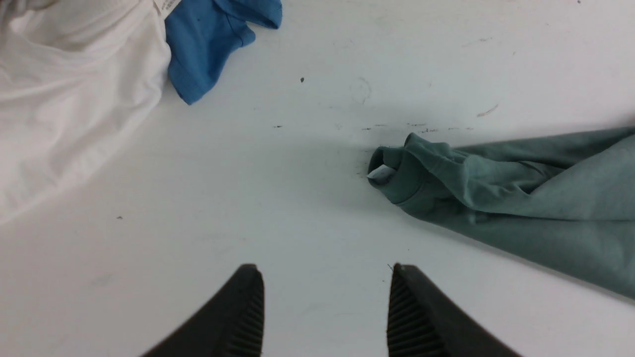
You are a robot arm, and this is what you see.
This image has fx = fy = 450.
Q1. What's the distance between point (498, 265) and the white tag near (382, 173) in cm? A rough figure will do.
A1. 14 centimetres.

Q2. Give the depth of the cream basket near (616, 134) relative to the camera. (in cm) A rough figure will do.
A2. No cream basket in view.

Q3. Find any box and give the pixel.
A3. Can't see any box.

